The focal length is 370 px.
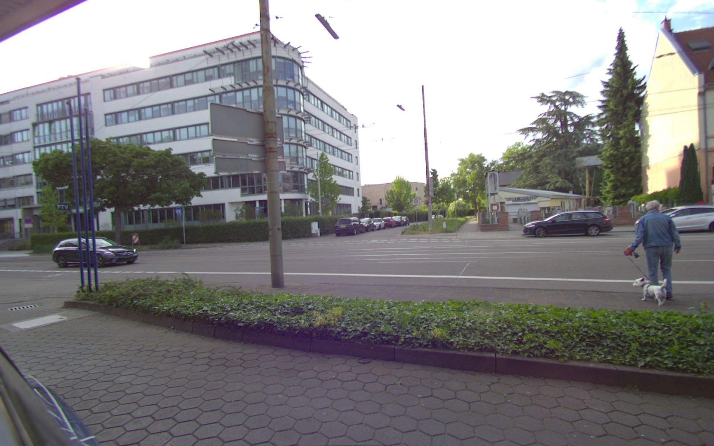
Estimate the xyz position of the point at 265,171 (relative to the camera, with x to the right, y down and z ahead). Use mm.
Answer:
(-2180, -1231, 9389)

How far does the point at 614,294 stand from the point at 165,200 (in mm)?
30781

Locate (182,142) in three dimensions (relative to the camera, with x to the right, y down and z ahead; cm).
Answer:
(-2014, -920, 4431)

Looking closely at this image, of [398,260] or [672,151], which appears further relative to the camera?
[672,151]

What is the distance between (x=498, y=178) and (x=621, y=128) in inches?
758

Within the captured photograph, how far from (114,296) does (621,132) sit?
147 feet

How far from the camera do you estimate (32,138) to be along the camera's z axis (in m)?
52.6

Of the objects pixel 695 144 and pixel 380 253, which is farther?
pixel 695 144

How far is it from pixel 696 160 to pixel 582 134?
57.6 metres

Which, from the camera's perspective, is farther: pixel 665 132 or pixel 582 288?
pixel 665 132

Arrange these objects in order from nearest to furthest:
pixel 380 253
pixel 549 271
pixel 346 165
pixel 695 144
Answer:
pixel 549 271 < pixel 380 253 < pixel 695 144 < pixel 346 165

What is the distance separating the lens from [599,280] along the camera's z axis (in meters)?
8.79

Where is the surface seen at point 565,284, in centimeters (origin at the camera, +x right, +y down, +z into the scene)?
(497, 140, 861)

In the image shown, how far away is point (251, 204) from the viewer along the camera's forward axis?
42.3 metres

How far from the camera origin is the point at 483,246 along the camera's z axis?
18.0m

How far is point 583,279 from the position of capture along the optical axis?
356 inches

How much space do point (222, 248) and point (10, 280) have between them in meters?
14.1

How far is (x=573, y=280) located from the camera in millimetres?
8855

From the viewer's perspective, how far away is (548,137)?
7236 cm

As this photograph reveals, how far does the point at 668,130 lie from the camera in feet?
103

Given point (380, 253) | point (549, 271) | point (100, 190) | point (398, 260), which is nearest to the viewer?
point (549, 271)

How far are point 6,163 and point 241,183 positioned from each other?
131ft

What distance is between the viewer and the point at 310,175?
5198 centimetres
